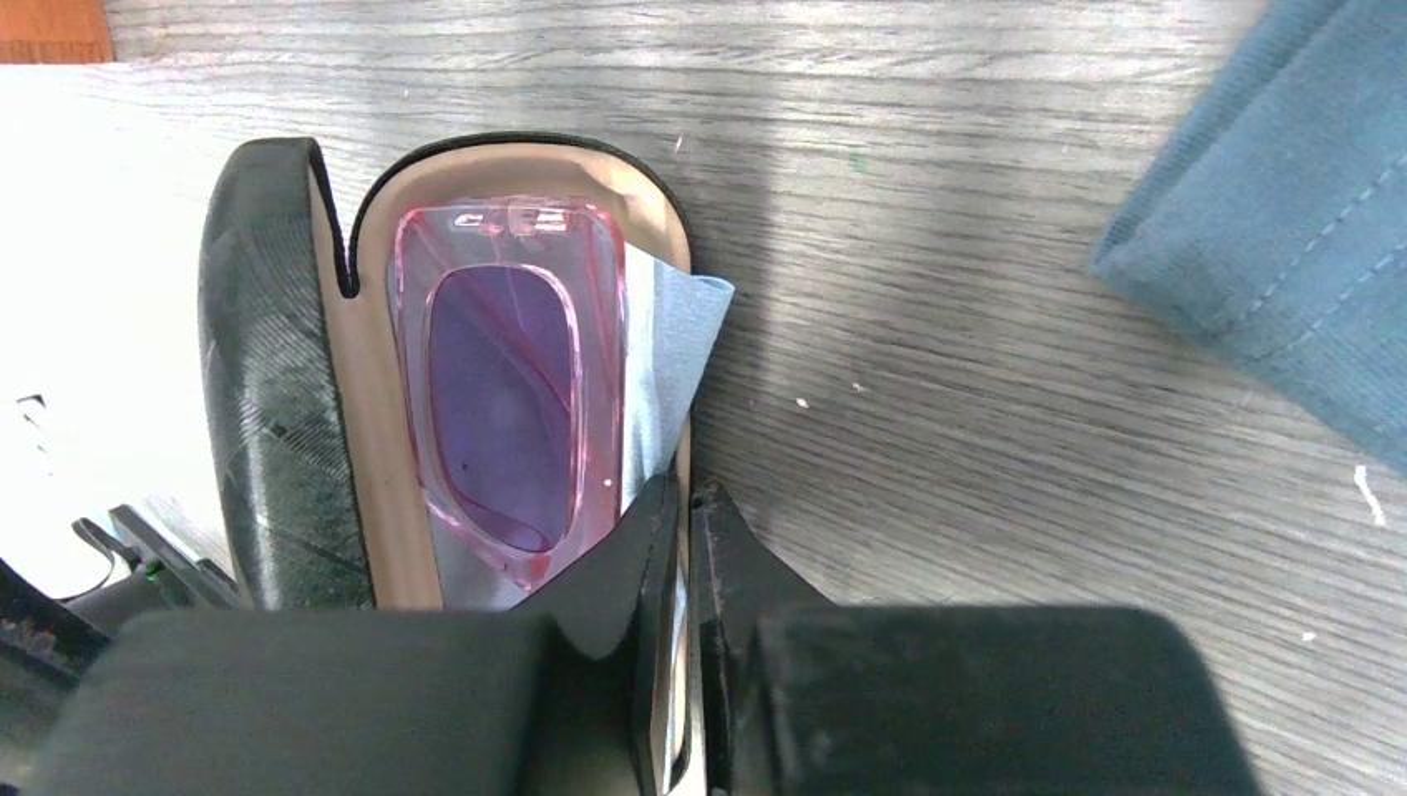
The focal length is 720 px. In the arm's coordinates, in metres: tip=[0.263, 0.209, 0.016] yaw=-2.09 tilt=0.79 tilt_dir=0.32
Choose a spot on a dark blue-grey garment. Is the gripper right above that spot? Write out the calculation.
Dark blue-grey garment: pixel (1253, 244)
Spot straight below the gripper: (699, 482)
Gap right in the picture ≈ 0.083 m
Gap up in the picture ≈ 0.060 m
Picture right, in the arm's axes = (cos(yaw), sin(yaw)) = (cos(-2.09), sin(-2.09)) = (-0.496, -0.868)
Picture up, in the arm's axes = (-sin(yaw), cos(yaw)) = (0.868, -0.496)
Move = gap right × picture right + gap up × picture up = 0.083 × (-0.496, -0.868) + 0.060 × (0.868, -0.496) = (0.011, -0.102) m
New position = tip + move = (0.263, 0.209) + (0.011, -0.102) = (0.274, 0.107) m
Length of the move = √(0.011² + (-0.102)²) = 0.103 m
Lined up (within 0.02 m)? 0.103 ≥ 0.02, so no
